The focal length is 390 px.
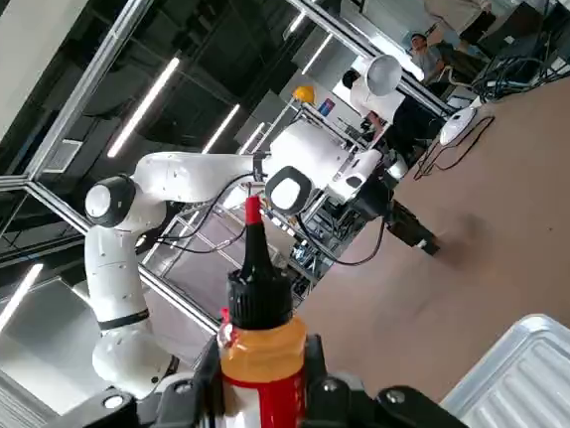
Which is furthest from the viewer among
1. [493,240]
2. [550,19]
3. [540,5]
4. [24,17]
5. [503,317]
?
[24,17]

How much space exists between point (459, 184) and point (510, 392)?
1.875ft

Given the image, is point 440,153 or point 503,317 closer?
point 503,317

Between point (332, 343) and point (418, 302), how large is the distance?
29.0 cm

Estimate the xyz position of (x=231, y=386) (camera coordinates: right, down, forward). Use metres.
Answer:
(-0.017, 0.056, 0.124)

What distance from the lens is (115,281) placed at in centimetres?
83.4

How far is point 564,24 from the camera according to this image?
2.841ft

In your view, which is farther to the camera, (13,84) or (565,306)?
(13,84)

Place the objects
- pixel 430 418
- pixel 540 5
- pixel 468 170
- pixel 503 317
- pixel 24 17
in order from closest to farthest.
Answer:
pixel 430 418 → pixel 503 317 → pixel 468 170 → pixel 540 5 → pixel 24 17

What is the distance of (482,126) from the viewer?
37.65 inches

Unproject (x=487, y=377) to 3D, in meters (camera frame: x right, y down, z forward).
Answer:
(0.197, 0.160, 0.368)

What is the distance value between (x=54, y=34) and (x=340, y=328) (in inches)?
104.11

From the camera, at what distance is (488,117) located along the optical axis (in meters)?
0.962

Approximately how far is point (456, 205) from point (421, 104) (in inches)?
25.46

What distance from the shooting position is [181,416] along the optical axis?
96mm

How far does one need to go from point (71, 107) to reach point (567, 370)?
1607mm

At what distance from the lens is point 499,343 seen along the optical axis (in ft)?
1.216

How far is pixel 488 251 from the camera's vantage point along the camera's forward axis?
1.759 feet

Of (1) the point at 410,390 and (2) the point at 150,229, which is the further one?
(2) the point at 150,229

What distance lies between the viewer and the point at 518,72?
2.972 ft

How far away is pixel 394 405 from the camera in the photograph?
9.7 cm

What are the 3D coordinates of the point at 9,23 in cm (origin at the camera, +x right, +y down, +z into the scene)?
(-171.1, -118.5, 240.2)

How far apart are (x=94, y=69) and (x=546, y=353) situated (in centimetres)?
154.5
